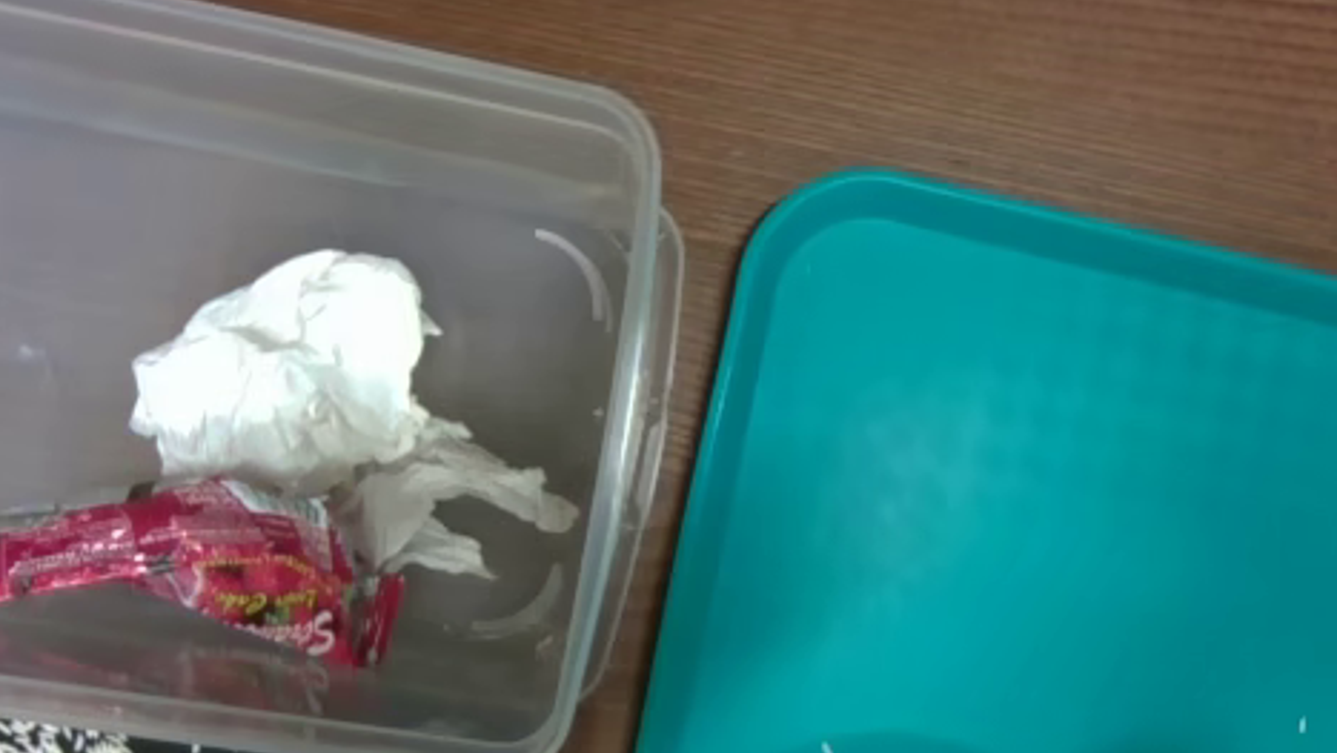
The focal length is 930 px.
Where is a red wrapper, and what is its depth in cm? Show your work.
Location: (233, 551)
Edges: (14, 532), (396, 589)
Apparent size = √((396 − 14)² + (589 − 532)²) = 386 px
Real size ≈ 11.9 cm
Depth = focal length × real size / apparent size = 930 × 11.9 / 386 = 28.7 cm
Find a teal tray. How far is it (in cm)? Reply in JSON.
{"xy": [1103, 465], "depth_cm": 35.7}
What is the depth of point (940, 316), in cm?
35.1
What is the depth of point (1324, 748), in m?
0.367
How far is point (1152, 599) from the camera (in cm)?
36.0
